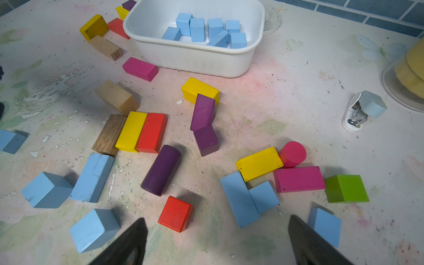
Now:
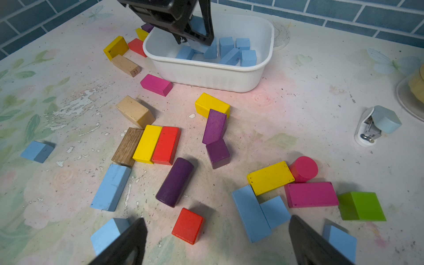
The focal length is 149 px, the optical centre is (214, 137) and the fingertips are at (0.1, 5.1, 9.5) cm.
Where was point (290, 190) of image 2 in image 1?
[279, 175]
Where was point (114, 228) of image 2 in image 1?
[95, 219]
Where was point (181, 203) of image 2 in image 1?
[168, 191]
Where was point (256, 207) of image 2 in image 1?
[244, 193]
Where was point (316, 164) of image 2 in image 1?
[304, 149]
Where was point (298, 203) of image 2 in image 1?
[286, 188]
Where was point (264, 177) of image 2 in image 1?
[253, 163]
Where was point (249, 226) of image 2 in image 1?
[237, 212]
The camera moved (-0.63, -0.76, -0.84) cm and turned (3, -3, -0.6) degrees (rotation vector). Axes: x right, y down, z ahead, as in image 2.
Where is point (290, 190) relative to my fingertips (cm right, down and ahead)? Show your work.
In image 1: (279, 175)
Lens distortion: small
Without the rotation = (279, 175) rotated by (-3, 3, 0.6) degrees = (289, 185)
Parallax in y = 185 - 190 = -5 px, too small to triangulate
Depth ≈ 20.4 cm
Right of the camera ≈ 10.4 cm
Down from the camera ≈ 6.7 cm
From the fingertips = (right, down, depth) - fingertips = (10.4, 6.7, 20.4) - (0.1, 5.1, 9.5) = (10.3, 1.6, 10.9) cm
Would the fingertips close on that exact spot? no
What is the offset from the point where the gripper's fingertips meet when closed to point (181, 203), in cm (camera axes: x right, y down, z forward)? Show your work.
In image 1: (168, 191)
Lens distortion: small
Without the rotation = (168, 191) rotated by (-3, 3, 0.6) degrees = (175, 199)
Parallax in x = 175 - 181 = -6 px, too small to triangulate
Depth ≈ 21.8 cm
Right of the camera ≈ -4.8 cm
Down from the camera ≈ 8.9 cm
From the fingertips = (right, down, depth) - fingertips = (-4.8, 8.9, 21.8) - (0.1, 5.1, 9.5) = (-4.9, 3.8, 12.3) cm
Would the fingertips close on that exact spot? no
